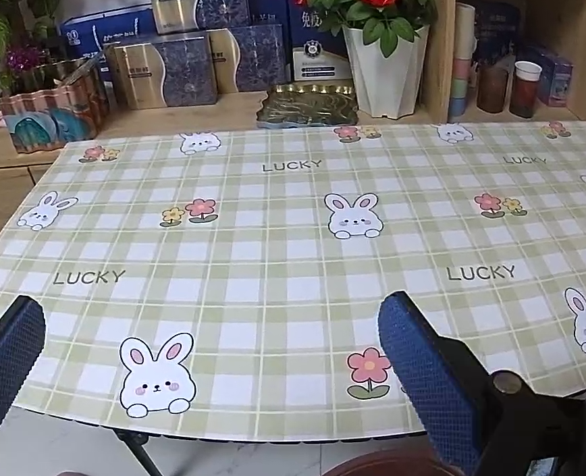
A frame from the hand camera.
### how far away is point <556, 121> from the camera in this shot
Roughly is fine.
29 inches

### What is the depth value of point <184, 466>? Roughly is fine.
29 inches

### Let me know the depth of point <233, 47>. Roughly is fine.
34 inches

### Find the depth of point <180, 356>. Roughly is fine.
15 inches

